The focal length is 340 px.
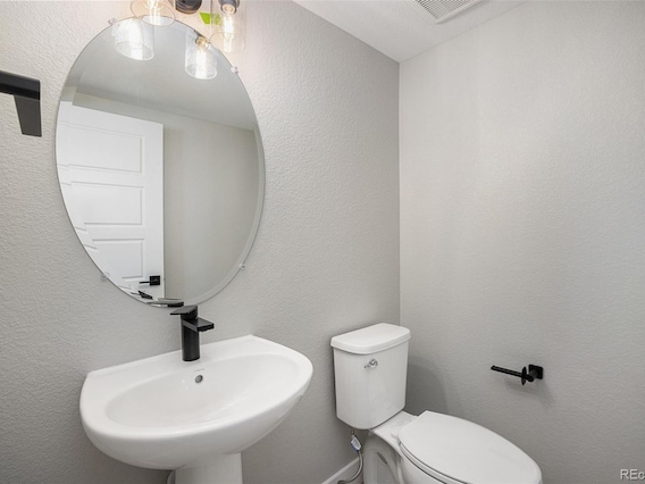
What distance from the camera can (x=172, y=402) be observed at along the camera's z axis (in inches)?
40.3

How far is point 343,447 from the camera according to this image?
1.68 m

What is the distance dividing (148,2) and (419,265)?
1600 millimetres

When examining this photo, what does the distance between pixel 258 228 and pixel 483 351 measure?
3.99ft

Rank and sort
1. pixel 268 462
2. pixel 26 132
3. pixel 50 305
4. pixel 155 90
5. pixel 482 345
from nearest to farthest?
1. pixel 26 132
2. pixel 50 305
3. pixel 155 90
4. pixel 268 462
5. pixel 482 345

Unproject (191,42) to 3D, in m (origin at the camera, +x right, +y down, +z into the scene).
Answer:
(-0.45, -0.68, 1.19)

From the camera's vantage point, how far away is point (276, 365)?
1147mm

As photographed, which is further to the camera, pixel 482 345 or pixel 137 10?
pixel 482 345

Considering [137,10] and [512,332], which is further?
[512,332]

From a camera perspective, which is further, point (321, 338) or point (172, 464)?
point (321, 338)

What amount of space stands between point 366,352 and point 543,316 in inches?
30.6

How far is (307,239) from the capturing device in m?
1.52

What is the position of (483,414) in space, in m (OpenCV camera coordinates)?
(0.78, 0.83, 1.64)

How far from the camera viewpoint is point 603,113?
131cm

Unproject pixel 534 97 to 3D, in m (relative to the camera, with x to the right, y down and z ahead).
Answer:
(0.93, -0.63, 1.48)

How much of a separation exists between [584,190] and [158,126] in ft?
5.27

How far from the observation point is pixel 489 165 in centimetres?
162

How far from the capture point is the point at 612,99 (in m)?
1.29

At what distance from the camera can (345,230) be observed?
1677mm

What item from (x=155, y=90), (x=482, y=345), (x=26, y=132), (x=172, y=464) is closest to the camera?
(x=26, y=132)

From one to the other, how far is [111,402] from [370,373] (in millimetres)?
970

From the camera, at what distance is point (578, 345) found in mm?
1367

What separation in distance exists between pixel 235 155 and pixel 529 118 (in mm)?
1276
